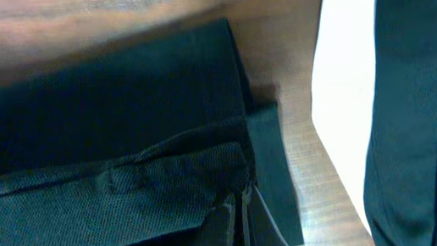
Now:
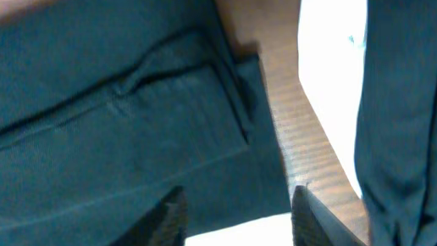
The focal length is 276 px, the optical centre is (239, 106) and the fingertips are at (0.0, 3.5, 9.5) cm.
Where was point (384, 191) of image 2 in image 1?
[393, 228]
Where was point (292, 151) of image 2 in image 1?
[305, 186]
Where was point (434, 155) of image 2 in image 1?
out of view
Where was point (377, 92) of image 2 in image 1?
[385, 135]
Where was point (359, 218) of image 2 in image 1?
out of view
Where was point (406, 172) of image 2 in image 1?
[414, 211]
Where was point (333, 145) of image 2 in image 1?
[343, 182]
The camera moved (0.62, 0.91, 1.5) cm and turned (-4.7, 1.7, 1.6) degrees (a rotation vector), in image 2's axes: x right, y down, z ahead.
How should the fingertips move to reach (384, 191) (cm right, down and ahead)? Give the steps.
Same point in image 1: (393, 228)
Lens distortion: small
With the camera's turn undone = (393, 228) rotated by (4.7, -1.7, -1.6) degrees = (381, 196)
Disparity in y = 196 - 191 = 5 px, too small to triangulate
Depth ≈ 17.9 cm
Right of the camera = (x - centre x) * depth / focal length = (384 - 239) * 17.9 / 276 = 9.4 cm
Down from the camera = (y - centre y) * depth / focal length = (191 - 106) * 17.9 / 276 = 5.5 cm
Offset = (right, down, depth) - fingertips = (9.4, 5.5, 17.9) - (0.0, 3.5, 9.5) = (9.4, 2.0, 8.4) cm
Would the fingertips close on that exact spot? no
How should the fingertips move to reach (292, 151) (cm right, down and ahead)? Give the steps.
Same point in image 1: (305, 186)
Lens distortion: small
With the camera's turn undone = (305, 186) rotated by (4.7, -1.7, -1.6) degrees = (297, 160)
Disparity in y = 160 - 151 = 9 px, too small to triangulate
Depth ≈ 17.5 cm
Right of the camera = (x - centre x) * depth / focal length = (292 - 239) * 17.5 / 276 = 3.4 cm
Down from the camera = (y - centre y) * depth / focal length = (151 - 106) * 17.5 / 276 = 2.9 cm
Offset = (right, down, depth) - fingertips = (3.4, 2.9, 17.5) - (0.0, 3.5, 9.5) = (3.4, -0.6, 8.0) cm
Would the fingertips close on that exact spot? no
